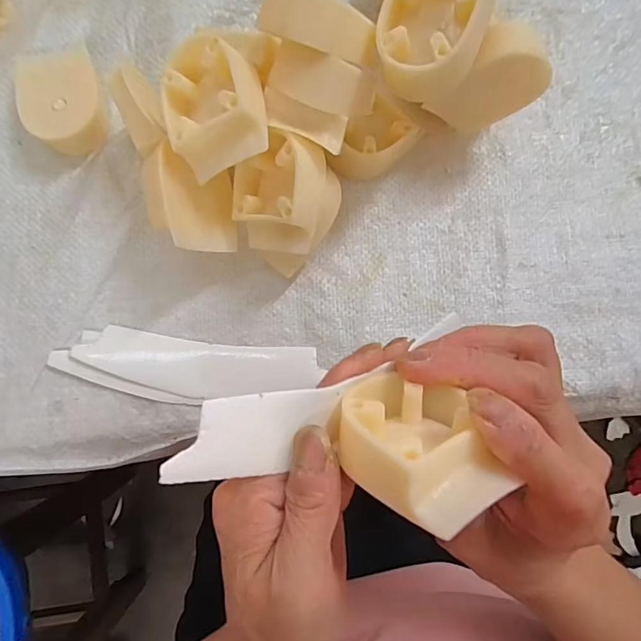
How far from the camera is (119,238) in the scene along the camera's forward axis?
29.2cm

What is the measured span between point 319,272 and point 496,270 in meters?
0.114

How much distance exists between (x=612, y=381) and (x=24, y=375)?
0.364m

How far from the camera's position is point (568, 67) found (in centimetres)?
32.6

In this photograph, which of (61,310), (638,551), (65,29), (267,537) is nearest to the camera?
(267,537)

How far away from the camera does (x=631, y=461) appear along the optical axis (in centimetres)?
98.1

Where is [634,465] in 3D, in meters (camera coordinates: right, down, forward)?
(0.680, 0.319, 0.981)

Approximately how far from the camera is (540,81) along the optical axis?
262 mm

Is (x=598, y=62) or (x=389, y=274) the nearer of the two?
(x=389, y=274)

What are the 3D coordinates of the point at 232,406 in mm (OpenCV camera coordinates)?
(-29, 28, 147)

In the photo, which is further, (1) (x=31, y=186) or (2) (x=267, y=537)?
(1) (x=31, y=186)

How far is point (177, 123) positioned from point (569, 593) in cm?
29.2

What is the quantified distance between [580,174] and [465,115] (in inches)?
3.58

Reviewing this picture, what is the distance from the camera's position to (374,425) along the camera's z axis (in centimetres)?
15.7

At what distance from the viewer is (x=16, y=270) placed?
28.7 cm

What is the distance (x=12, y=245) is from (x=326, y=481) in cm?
26.1

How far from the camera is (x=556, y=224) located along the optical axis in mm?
308

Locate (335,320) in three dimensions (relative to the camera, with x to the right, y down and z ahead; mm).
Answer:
(9, 1, 291)

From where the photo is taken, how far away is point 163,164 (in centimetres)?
24.1

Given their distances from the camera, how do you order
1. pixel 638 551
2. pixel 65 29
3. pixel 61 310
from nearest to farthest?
1. pixel 61 310
2. pixel 65 29
3. pixel 638 551

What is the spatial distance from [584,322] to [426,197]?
130 millimetres

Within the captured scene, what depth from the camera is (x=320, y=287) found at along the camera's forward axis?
29.5 centimetres

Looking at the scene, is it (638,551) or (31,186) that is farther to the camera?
(638,551)
